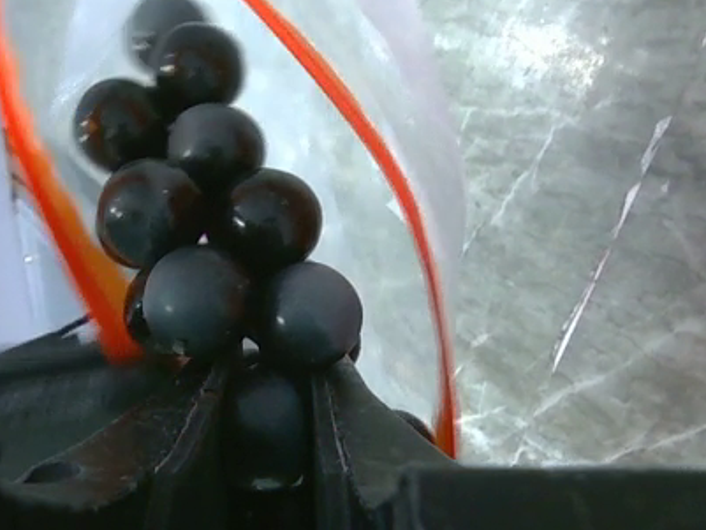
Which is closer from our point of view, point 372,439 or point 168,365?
point 372,439

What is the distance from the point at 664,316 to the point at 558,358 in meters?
0.047

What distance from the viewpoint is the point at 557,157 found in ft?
0.791

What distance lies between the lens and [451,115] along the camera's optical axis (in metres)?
0.266

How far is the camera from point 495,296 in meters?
0.281

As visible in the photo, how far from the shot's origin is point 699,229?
0.216 meters

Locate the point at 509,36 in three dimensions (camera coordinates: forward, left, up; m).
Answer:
(0.238, -0.053, 0.078)

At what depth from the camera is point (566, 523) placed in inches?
1.29

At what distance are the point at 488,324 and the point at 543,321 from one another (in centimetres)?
2.6

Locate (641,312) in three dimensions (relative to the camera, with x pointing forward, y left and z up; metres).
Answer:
(0.239, -0.096, -0.016)

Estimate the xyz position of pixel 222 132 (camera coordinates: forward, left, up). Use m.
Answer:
(0.121, 0.023, 0.023)

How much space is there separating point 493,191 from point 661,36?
3.14 inches

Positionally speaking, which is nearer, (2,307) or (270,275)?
(270,275)

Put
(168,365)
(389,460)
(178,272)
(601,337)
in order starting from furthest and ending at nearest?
1. (601,337)
2. (168,365)
3. (178,272)
4. (389,460)

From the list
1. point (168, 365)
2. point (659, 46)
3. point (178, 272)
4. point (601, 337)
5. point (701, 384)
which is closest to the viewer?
point (178, 272)

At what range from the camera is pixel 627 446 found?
0.262m

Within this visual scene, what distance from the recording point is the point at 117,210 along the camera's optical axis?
11.1 centimetres

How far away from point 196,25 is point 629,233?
0.531 ft

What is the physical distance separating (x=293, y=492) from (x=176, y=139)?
2.52 inches

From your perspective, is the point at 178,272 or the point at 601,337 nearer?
the point at 178,272

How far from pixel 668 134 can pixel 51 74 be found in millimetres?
456

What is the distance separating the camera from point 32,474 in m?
0.072

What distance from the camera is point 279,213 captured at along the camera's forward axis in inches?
4.62
